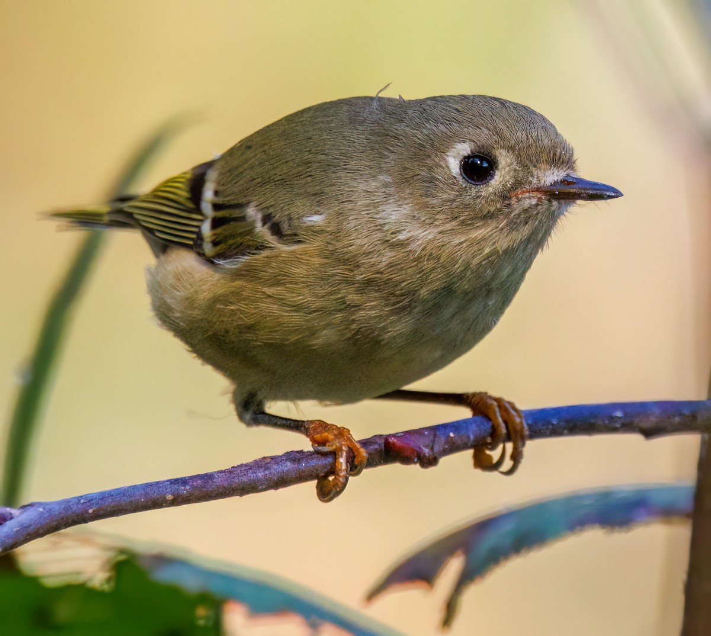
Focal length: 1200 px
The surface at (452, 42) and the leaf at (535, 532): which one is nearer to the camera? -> The leaf at (535, 532)
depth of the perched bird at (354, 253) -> 0.154 metres
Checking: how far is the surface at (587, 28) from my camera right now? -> 0.165 metres
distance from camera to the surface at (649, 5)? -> 0.155 metres
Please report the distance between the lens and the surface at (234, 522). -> 0.187 metres
